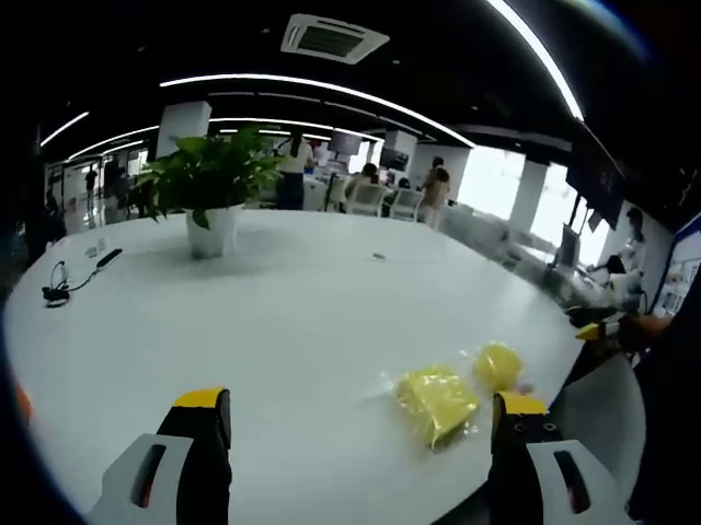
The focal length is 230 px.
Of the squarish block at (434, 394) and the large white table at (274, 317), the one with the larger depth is the large white table.
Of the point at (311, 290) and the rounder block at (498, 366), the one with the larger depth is the point at (311, 290).
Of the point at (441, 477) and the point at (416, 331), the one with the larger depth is the point at (416, 331).
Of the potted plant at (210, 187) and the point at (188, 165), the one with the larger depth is the potted plant at (210, 187).
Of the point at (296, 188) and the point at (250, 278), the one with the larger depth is the point at (296, 188).
